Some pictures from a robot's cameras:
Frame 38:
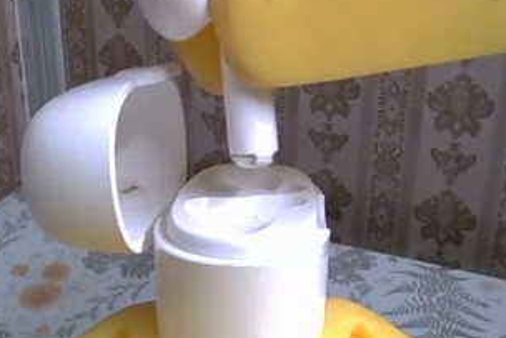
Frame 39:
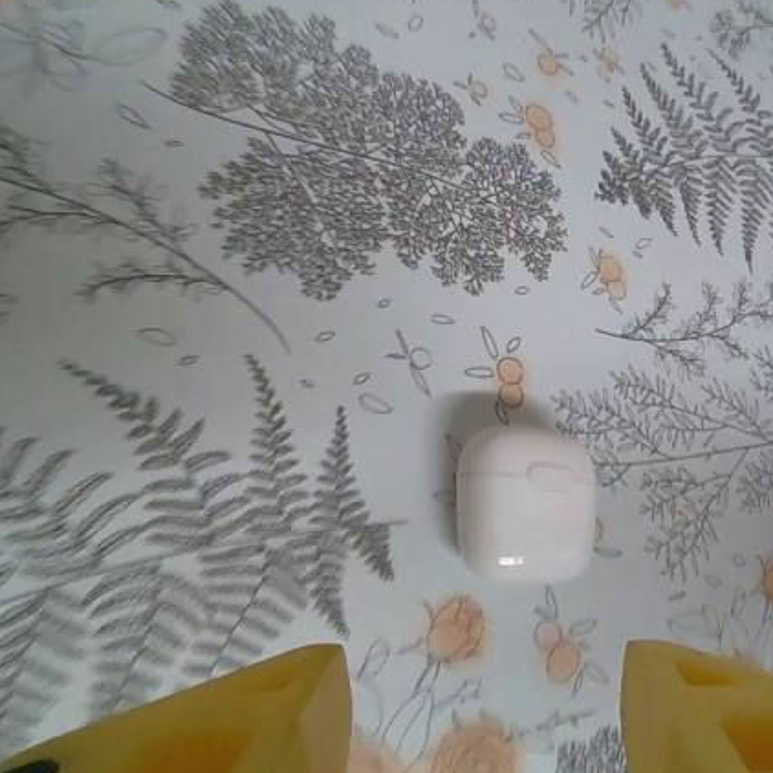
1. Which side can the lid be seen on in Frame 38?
Left
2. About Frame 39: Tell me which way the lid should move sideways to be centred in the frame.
Left
